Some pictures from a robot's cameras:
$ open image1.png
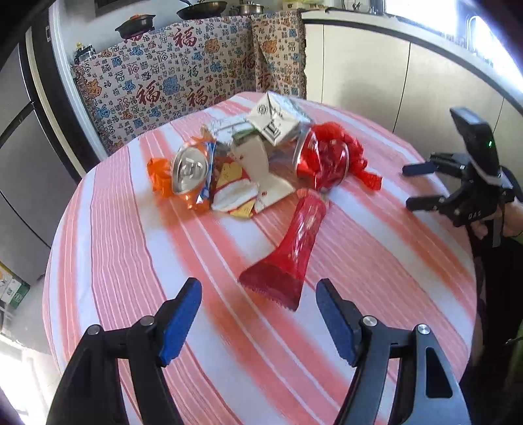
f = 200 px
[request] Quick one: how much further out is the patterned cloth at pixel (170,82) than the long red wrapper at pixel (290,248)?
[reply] Just about 57.5 centimeters.
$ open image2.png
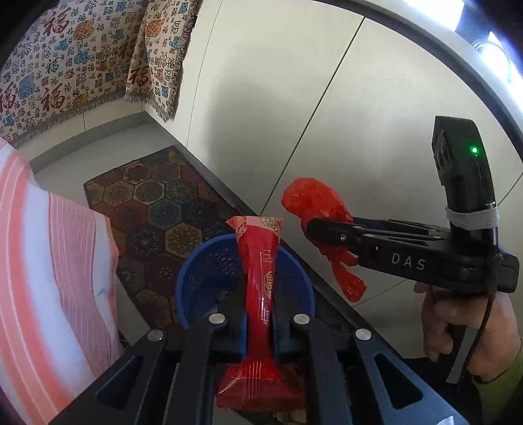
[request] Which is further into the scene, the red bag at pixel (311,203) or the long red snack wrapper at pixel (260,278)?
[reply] The red bag sits farther back.
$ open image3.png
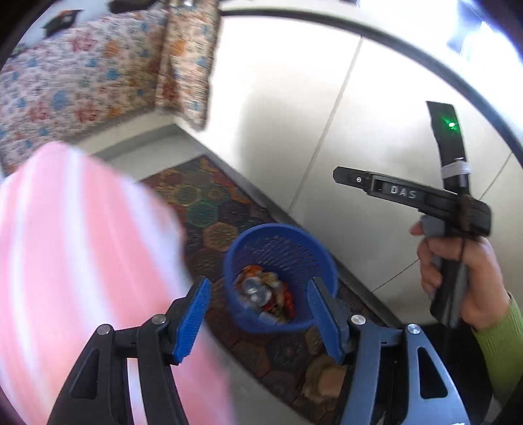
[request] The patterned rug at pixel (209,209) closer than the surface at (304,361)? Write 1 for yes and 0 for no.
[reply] 0
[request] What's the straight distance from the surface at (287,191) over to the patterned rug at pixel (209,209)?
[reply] Roughly 32.2 centimeters.
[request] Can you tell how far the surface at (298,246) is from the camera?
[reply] It's 53.2 centimeters away.
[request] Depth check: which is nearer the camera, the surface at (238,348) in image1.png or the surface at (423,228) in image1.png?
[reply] The nearer one is the surface at (238,348) in image1.png.
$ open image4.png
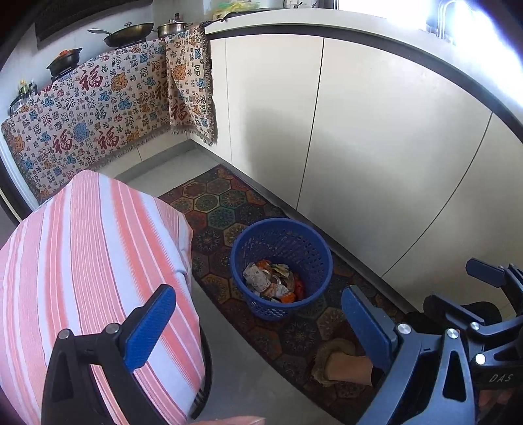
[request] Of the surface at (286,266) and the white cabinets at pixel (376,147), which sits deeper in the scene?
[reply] The surface at (286,266) is the more distant one.
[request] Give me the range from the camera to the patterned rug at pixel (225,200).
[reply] Looks like 96.3 centimeters.
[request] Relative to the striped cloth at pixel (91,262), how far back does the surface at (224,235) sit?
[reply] Estimated 62.0 centimeters.
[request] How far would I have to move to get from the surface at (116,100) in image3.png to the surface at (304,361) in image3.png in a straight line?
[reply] Around 129.6 centimeters.
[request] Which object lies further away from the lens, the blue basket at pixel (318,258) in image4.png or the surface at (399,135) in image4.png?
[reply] I think the blue basket at pixel (318,258) in image4.png.
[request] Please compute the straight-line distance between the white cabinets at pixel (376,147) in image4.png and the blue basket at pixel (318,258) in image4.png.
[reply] They're about 34.0 centimeters apart.
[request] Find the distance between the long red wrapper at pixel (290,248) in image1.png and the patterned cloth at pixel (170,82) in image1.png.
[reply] Estimated: 101.8 centimeters.
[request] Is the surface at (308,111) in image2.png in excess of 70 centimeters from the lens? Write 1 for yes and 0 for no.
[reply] 0
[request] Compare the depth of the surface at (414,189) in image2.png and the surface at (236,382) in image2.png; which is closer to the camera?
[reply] The surface at (236,382) in image2.png is nearer.
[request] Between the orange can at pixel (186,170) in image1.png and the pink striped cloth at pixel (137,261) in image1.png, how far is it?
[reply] Approximately 11.1 centimeters.
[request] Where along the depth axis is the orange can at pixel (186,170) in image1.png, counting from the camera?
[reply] Estimated at 19.0 centimeters.
